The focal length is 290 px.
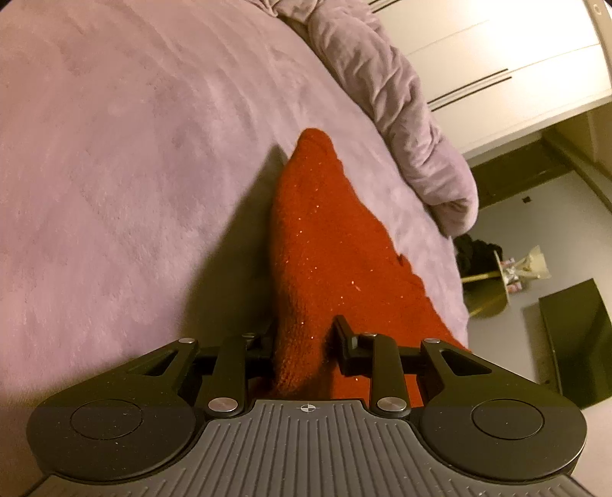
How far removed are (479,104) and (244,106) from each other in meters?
1.978

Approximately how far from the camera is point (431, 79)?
4.953 ft

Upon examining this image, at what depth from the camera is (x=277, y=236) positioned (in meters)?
0.160

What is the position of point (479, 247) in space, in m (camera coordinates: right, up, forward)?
(1.462, 0.041, 2.121)

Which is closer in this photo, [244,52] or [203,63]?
[203,63]

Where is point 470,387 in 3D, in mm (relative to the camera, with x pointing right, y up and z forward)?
(43, -36, 61)

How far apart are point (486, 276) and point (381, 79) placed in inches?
70.92

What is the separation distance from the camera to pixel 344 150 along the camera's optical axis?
0.425 meters

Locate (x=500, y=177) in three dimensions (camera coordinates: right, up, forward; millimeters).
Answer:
(2336, 904, 2805)

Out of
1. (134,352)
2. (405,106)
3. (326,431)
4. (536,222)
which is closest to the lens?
(326,431)

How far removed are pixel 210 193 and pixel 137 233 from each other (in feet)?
0.210

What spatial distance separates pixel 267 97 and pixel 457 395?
0.328 m

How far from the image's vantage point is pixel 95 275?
10.5 cm

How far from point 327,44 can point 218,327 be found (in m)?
0.653

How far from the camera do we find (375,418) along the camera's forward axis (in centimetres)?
5.6

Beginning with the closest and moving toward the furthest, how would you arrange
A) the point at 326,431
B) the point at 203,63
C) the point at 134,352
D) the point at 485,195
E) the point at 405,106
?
the point at 326,431, the point at 134,352, the point at 203,63, the point at 405,106, the point at 485,195

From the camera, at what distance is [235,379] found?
0.236 ft

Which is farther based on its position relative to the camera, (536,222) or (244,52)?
(536,222)

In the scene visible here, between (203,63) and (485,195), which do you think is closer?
(203,63)

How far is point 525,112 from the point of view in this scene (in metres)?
1.411

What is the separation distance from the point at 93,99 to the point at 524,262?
2373 millimetres

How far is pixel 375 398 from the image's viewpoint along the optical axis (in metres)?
0.064

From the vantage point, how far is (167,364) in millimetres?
83
